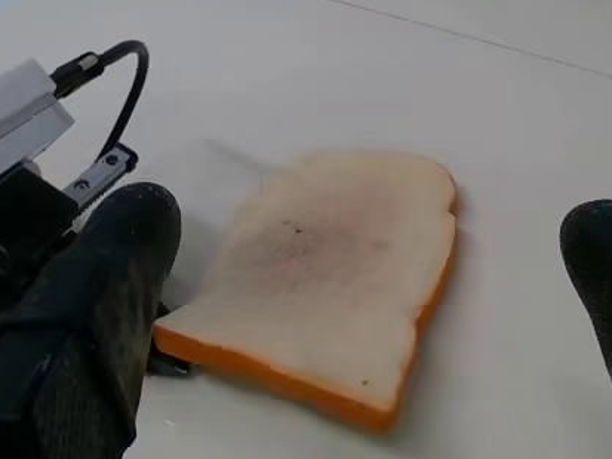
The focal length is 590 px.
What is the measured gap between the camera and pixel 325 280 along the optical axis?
10.10 inches

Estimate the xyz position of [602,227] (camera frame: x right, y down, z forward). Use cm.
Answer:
(4.8, 0.0, 9.4)

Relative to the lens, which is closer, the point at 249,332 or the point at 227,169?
the point at 249,332

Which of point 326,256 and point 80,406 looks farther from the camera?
point 326,256

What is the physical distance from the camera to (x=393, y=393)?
0.696 ft

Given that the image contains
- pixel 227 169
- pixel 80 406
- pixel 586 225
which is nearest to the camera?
pixel 80 406

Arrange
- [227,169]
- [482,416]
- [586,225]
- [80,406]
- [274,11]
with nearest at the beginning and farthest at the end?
[80,406] < [586,225] < [482,416] < [227,169] < [274,11]

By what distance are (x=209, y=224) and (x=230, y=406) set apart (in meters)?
0.104

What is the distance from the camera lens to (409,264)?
0.828ft

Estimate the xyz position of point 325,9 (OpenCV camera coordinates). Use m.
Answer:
(0.015, -0.169, 0.439)

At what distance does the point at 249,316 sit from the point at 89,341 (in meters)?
0.184

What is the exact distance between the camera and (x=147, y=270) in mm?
90

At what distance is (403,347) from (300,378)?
0.041m

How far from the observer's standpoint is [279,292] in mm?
258

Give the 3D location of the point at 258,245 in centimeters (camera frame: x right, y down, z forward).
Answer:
(-2.2, 0.7, 28.2)

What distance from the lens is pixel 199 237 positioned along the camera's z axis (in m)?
0.304

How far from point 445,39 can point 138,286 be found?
33.7cm

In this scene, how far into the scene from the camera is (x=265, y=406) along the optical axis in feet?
0.766

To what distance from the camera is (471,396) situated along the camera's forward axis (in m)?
0.216

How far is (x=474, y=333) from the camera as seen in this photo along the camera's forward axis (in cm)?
23.1

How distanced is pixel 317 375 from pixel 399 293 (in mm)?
48

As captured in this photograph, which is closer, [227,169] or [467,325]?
[467,325]

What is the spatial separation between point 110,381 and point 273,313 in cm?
17.8
